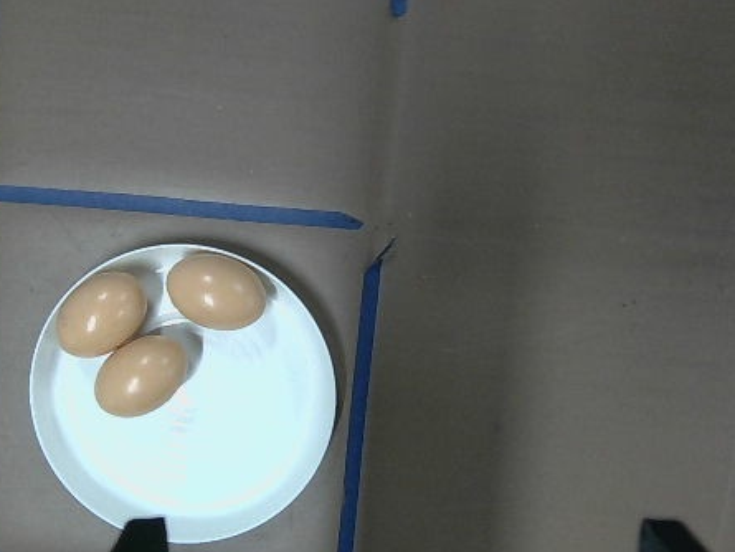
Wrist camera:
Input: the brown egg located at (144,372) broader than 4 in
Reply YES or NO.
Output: NO.
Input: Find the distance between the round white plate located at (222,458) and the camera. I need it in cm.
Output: 47.6 cm.
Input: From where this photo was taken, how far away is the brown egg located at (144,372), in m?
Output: 0.431 m.
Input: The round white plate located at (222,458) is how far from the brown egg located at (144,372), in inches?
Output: 3.3 in.
